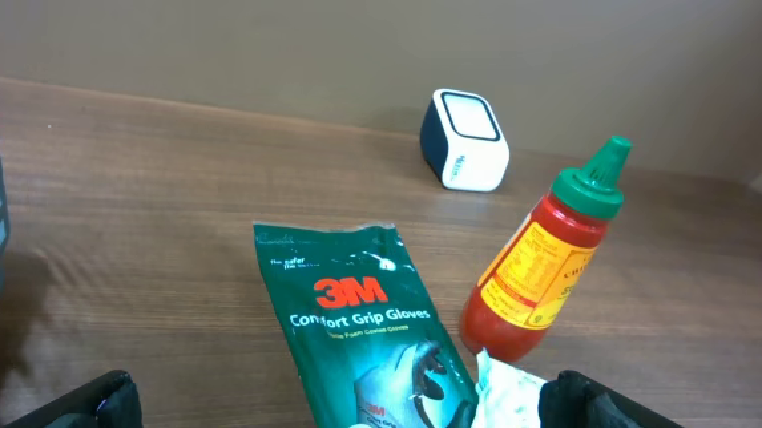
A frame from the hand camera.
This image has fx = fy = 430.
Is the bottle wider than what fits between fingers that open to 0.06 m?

no

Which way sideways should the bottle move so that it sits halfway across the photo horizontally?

left

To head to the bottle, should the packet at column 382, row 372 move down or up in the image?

up

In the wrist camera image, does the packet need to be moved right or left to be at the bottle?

right

